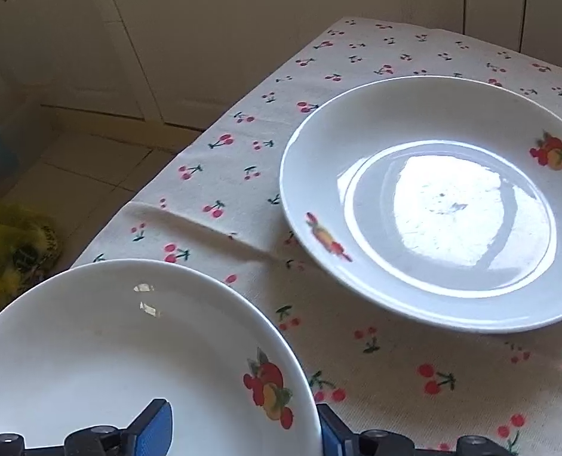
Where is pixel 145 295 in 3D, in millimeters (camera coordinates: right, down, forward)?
(-51, 25, 160)

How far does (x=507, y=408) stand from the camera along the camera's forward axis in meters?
0.157

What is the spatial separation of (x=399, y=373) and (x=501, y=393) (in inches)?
1.83

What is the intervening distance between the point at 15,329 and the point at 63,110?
1.448 m

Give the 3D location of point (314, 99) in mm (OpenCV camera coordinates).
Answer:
(26, -96, 322)

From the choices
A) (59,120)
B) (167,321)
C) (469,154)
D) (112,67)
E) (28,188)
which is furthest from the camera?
(59,120)

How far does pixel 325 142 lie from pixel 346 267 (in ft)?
0.292

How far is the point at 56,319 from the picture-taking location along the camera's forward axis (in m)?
0.162

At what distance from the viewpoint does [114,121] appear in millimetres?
1282

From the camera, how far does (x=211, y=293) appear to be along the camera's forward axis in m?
0.149

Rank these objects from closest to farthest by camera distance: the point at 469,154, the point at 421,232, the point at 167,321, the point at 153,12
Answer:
1. the point at 167,321
2. the point at 421,232
3. the point at 469,154
4. the point at 153,12

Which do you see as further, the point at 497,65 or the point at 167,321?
the point at 497,65

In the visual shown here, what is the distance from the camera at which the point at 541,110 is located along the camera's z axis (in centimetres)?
23.4

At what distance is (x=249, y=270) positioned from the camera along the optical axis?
22.7 centimetres

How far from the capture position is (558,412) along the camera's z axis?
0.150 m

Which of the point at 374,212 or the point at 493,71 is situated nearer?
the point at 374,212

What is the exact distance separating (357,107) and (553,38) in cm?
46.0

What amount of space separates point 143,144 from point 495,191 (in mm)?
1204

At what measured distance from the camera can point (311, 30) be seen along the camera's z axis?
73.4 cm

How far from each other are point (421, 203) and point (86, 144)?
1.376 m

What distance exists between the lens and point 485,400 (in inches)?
6.36

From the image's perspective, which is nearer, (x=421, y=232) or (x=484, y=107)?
(x=421, y=232)

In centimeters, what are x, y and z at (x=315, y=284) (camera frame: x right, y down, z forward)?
(1.7, 2.7, 21.4)
